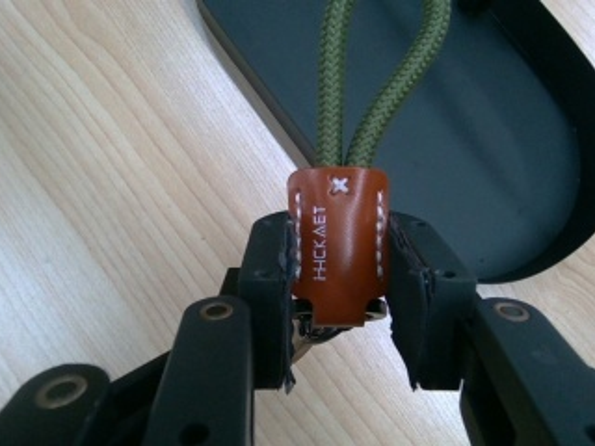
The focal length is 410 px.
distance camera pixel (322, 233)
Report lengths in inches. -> Approx. 3.6 inches.
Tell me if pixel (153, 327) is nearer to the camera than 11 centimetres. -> No.
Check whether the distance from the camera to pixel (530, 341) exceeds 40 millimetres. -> Yes.
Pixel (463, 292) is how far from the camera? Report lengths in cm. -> Approx. 7.3 centimetres.
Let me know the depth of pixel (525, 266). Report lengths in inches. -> Approx. 8.8 inches.
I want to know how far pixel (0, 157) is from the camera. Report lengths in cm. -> Approx. 22.9 centimetres.
